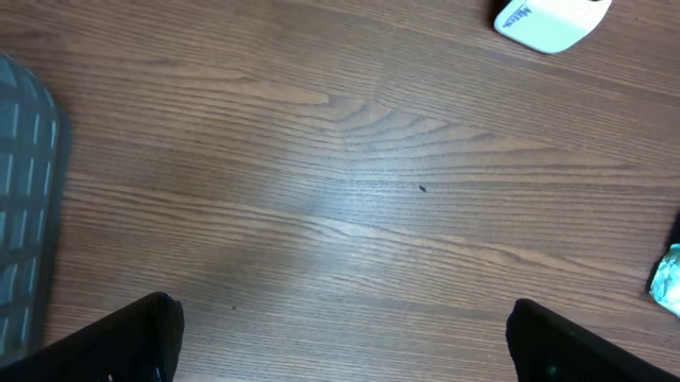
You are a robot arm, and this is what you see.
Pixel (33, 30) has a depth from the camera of 30.4 cm.
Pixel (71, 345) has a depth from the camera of 6.4 cm.
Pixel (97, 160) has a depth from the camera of 30.9 cm.
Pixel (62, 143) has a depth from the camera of 29.2 cm.
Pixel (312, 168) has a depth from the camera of 34.1 cm.
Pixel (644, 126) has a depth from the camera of 41.0 cm.
